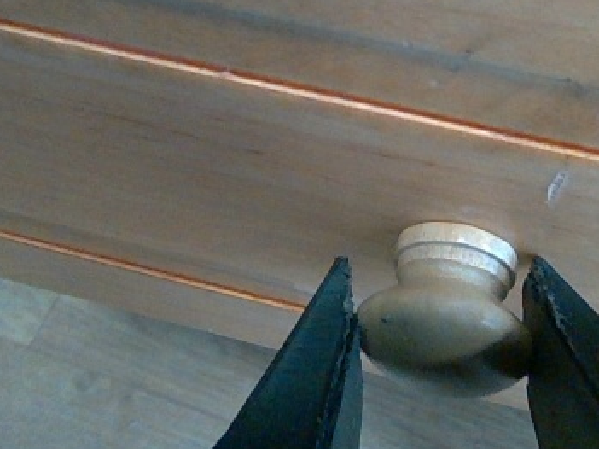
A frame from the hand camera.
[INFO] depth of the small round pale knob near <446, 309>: 0.084 m
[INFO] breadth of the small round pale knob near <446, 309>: 0.018 m
